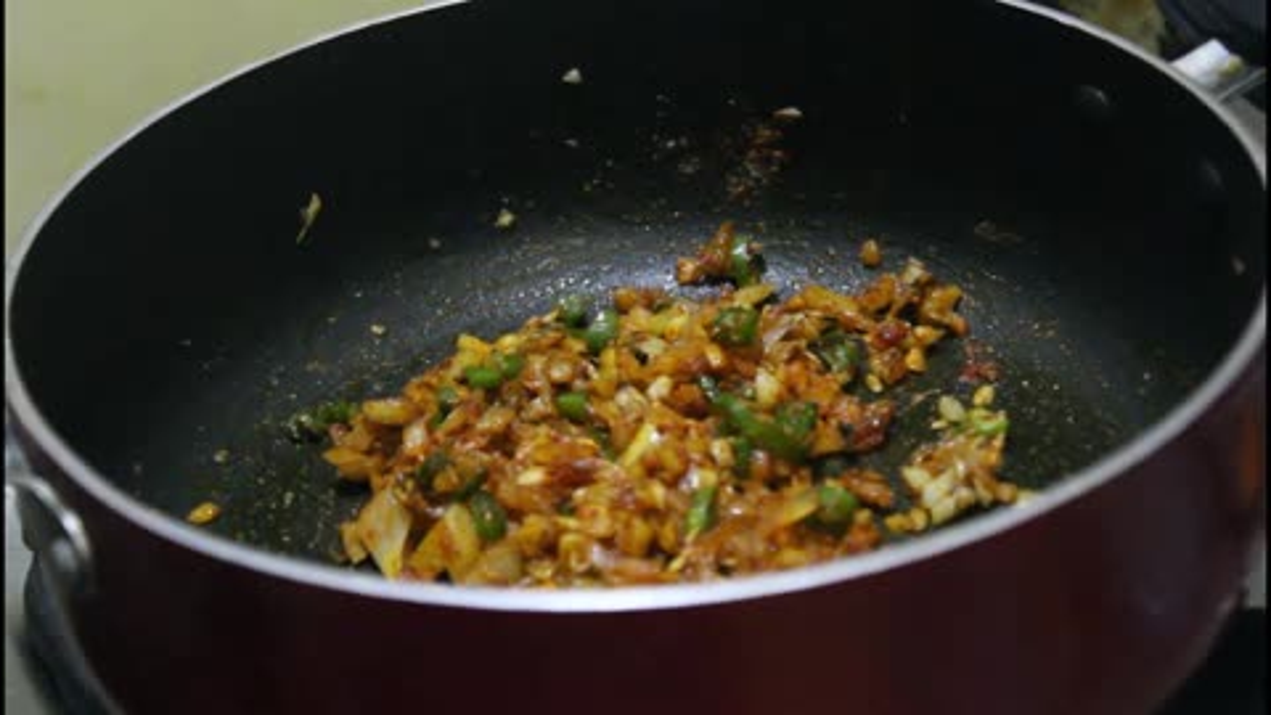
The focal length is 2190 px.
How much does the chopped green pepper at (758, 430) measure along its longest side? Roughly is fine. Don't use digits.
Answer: Two centimetres
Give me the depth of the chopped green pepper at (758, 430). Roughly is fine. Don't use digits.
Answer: Forty-three centimetres
